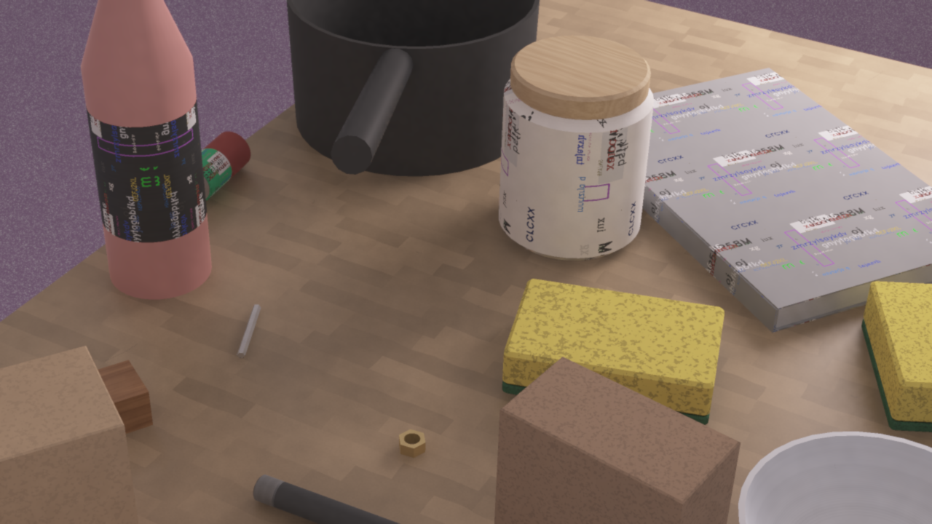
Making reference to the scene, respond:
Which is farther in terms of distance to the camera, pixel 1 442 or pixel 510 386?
pixel 510 386

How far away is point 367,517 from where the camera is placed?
2.294ft

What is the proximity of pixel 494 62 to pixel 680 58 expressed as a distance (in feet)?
0.758

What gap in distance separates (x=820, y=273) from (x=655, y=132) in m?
0.180

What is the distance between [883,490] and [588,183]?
0.249 meters

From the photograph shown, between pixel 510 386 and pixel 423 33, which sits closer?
pixel 510 386

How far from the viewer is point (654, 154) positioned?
0.974 m

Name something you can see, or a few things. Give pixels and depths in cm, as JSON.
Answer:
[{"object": "battery", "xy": [223, 160], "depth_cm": 94.7}, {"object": "jar", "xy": [574, 147], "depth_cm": 84.9}]

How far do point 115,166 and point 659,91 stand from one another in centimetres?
43.8

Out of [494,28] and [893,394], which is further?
[494,28]

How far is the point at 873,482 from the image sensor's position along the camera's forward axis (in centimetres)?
72.8

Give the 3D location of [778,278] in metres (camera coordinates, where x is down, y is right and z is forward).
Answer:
(0.010, 0.182, 0.862)

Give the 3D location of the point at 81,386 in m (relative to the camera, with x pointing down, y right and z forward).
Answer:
(0.055, -0.170, 0.654)

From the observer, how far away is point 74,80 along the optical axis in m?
2.802

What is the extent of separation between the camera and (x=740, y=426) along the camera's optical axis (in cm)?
78.0

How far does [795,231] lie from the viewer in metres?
0.903

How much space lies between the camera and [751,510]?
27.35 inches

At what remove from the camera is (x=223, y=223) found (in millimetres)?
927
